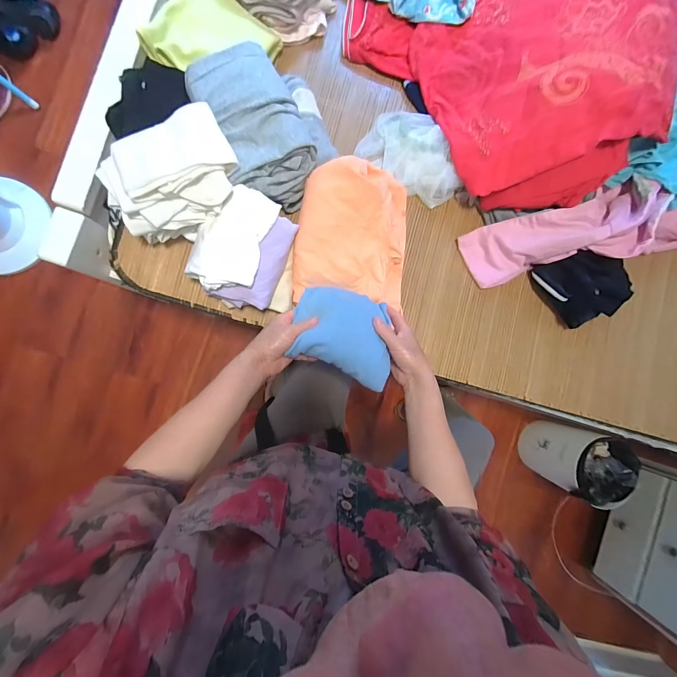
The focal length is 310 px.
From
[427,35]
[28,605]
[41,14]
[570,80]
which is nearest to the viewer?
[28,605]

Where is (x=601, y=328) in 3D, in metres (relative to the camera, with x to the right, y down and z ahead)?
(0.656, -0.024, 0.768)

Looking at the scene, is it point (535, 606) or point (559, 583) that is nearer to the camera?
point (535, 606)

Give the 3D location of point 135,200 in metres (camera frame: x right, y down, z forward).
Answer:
(-0.331, -0.224, 0.502)

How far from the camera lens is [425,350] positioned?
69.2 centimetres

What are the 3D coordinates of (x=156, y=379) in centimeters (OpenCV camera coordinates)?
(-60.0, 13.7, 101.6)

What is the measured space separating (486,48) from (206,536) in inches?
37.62

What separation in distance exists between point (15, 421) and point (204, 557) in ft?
3.76

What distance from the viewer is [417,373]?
47.4 centimetres

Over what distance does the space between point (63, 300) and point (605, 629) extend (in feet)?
7.22

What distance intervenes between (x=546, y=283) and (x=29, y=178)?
4.903 ft

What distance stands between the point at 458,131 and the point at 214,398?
0.71 meters

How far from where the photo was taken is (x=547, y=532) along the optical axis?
45.81 inches

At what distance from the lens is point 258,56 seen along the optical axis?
0.57 metres

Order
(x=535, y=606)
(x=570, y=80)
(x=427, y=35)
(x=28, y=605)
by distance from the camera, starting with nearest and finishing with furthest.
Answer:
(x=28, y=605)
(x=535, y=606)
(x=570, y=80)
(x=427, y=35)

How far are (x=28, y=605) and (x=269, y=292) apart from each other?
1.586 ft

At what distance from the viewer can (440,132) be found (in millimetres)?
660

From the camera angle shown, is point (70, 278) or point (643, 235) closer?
point (643, 235)

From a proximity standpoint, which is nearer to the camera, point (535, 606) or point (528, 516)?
point (535, 606)

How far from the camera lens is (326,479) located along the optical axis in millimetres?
359

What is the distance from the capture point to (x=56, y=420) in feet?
3.13

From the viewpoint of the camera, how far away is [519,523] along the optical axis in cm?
117.8

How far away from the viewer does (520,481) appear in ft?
3.81
